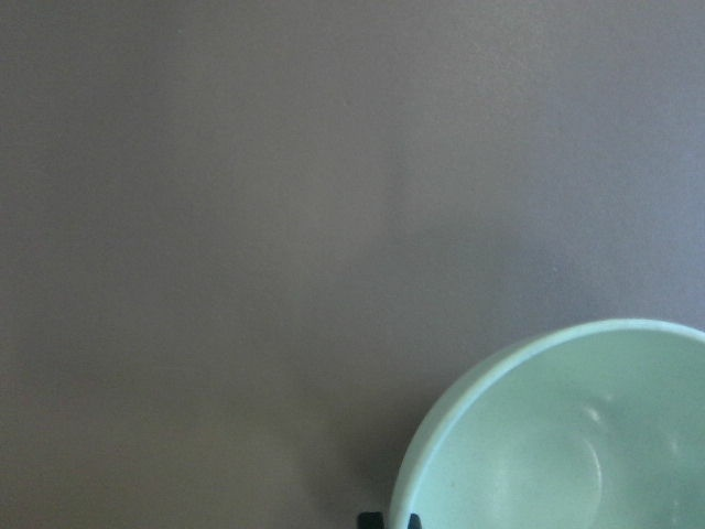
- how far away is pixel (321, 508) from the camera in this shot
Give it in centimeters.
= 19.3
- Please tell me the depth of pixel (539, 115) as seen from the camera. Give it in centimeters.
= 20.4
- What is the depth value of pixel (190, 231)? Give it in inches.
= 7.4
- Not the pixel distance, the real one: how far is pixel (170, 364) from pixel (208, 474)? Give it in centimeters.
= 4.3
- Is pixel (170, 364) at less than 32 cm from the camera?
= Yep
